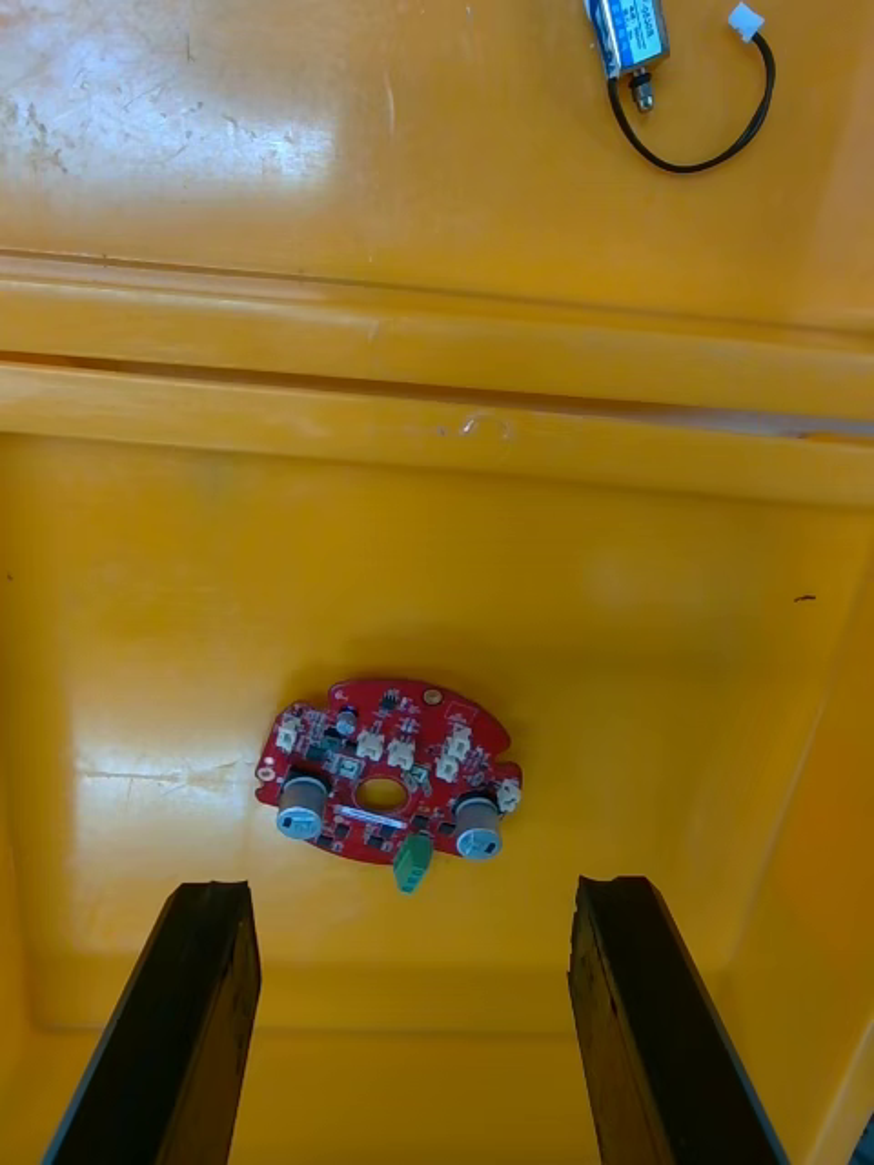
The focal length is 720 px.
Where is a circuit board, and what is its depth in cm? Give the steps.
Location: (428, 750)
Edges: (259, 764), (521, 780)
Apparent size = sqrt((521 - 259)**2 + (780 - 764)**2) = 262 px
Actual size ~ 9.2 cm
Depth = focal length * actual size / apparent size = 720 * 9.2 / 262 = 25.3 cm
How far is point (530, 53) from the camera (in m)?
0.187
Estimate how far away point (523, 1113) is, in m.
0.288
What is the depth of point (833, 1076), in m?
0.259
